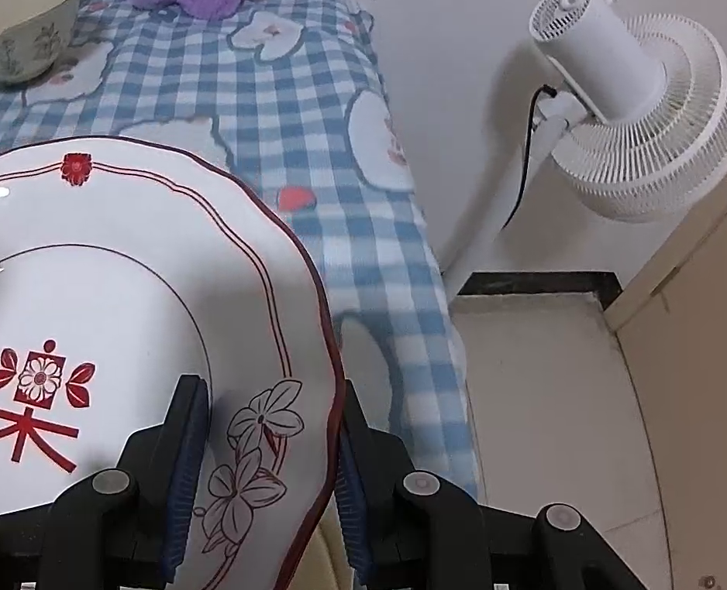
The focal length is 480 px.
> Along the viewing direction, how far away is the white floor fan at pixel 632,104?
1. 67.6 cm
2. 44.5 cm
2
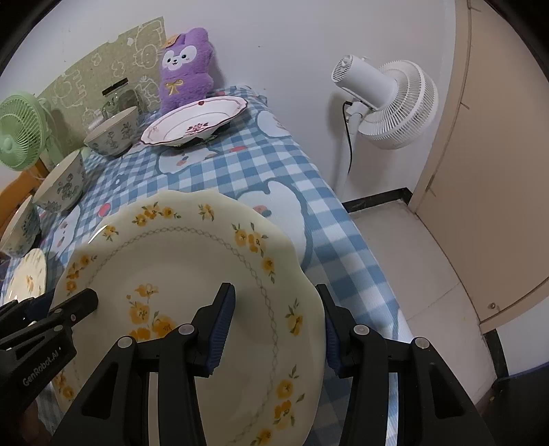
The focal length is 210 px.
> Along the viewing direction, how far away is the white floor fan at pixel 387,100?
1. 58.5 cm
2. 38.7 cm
2
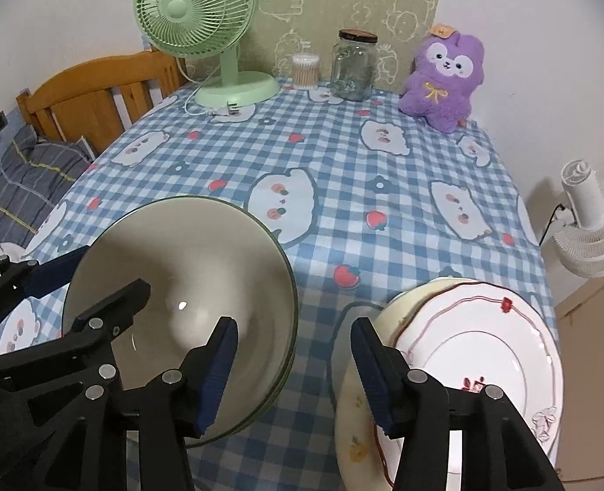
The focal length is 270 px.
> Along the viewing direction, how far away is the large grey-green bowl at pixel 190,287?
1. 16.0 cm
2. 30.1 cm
1
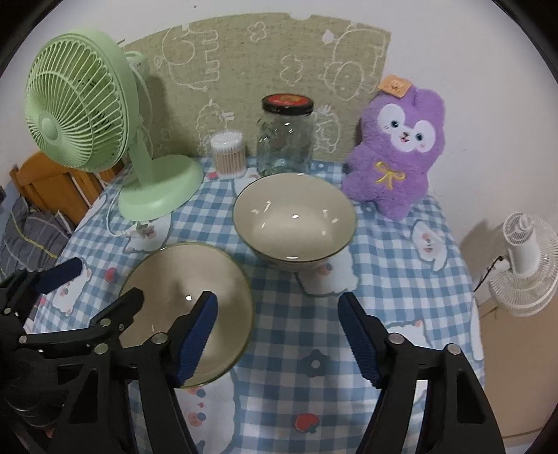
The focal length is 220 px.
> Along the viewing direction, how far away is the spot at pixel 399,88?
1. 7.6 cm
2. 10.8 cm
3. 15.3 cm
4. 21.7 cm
4
